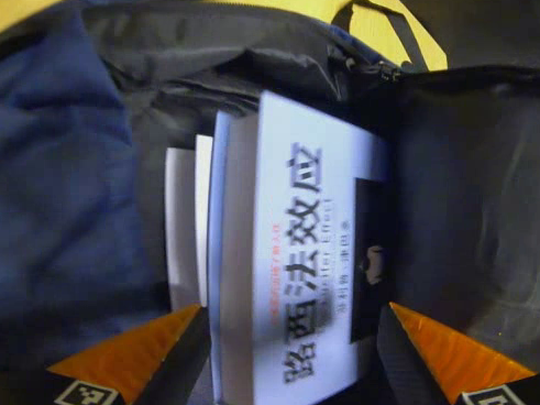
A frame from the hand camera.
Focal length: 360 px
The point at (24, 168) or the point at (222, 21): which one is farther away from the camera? point at (222, 21)
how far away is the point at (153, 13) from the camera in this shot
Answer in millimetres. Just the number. 127
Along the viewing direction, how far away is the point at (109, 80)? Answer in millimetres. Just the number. 126
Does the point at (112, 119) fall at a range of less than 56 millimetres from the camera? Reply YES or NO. NO
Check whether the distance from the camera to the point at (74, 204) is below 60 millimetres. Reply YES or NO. NO
